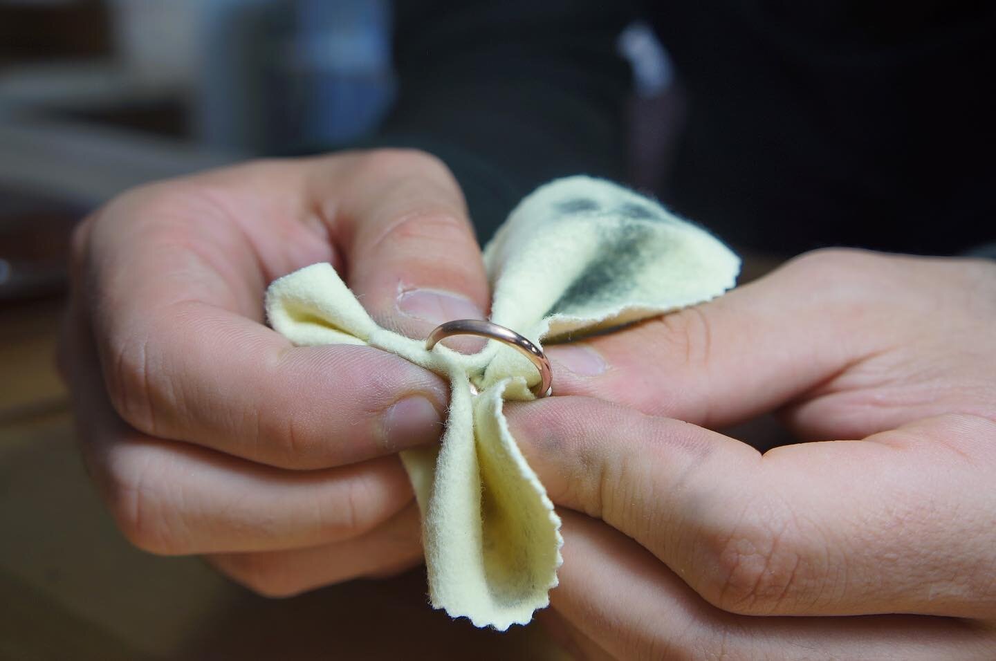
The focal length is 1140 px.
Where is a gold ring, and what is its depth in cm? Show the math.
Pixel: (501, 337)
Opposite edges: (446, 321), (552, 370)
Size in the image = √((552 - 446)² + (370 - 321)²) = 117 px
Physical size ≈ 1.9 cm
Depth = focal length · physical size / size in the image = 1140 · 1.9 / 117 = 18.5 cm
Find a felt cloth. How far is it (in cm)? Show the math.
Pixel: (537, 300)
Opposite edges: (429, 594), (613, 184)
Size in the image = √((613 - 429)² + (594 - 184)²) = 449 px
Physical size ≈ 8.2 cm
Depth = focal length · physical size / size in the image = 1140 · 8.2 / 449 = 20.8 cm
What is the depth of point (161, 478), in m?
0.214
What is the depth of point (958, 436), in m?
0.197
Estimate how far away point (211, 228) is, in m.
0.238
